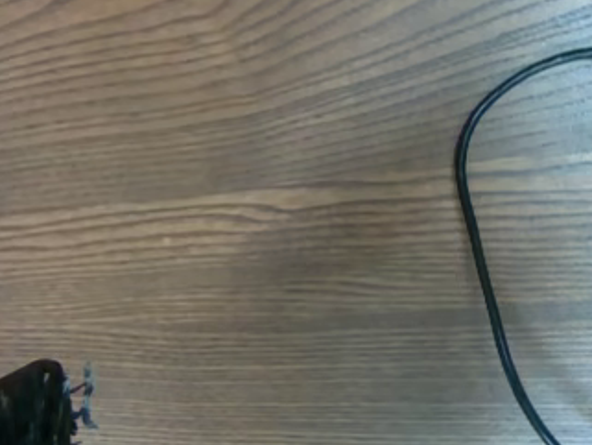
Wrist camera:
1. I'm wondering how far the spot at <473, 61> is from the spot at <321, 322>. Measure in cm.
around 15.7 cm
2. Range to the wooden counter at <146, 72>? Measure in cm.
around 34.2 cm
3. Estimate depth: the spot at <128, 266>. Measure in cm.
around 36.4 cm
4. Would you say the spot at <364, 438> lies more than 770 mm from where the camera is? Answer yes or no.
no
